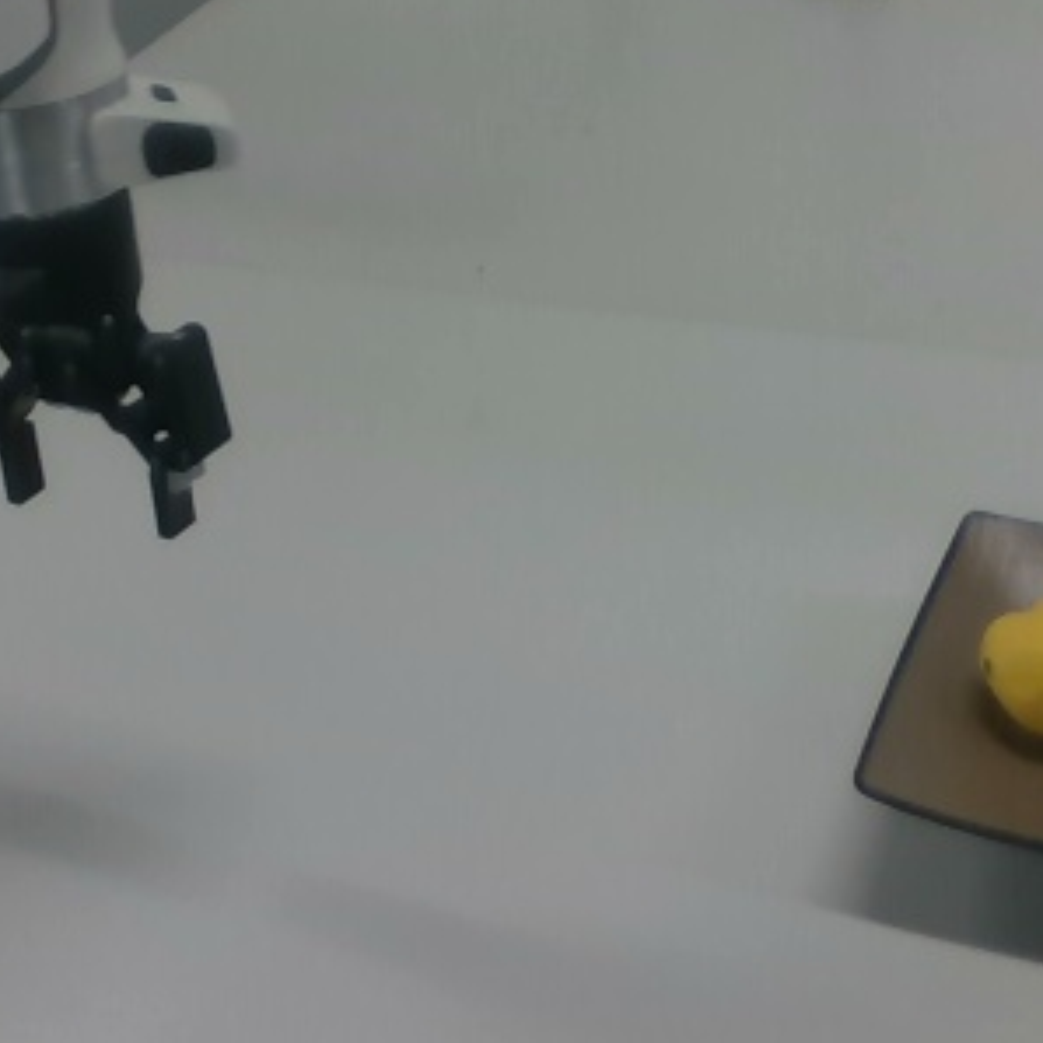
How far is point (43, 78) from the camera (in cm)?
88.2
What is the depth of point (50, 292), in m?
0.927
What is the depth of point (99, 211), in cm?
93.1
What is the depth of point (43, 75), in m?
0.882
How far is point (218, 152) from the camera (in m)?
0.926
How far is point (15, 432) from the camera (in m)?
1.022
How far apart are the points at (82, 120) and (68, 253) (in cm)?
6.1
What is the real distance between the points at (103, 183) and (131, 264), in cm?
4.9
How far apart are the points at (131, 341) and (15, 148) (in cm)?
10.7
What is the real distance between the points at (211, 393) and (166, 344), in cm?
3.6
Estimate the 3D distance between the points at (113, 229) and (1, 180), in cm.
5.8
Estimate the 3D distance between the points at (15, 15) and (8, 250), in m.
0.128
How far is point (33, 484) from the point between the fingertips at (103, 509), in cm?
4.4
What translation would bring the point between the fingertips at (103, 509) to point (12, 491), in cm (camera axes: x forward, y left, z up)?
1.1, 4.6, 0.8
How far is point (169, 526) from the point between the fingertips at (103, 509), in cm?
5.0
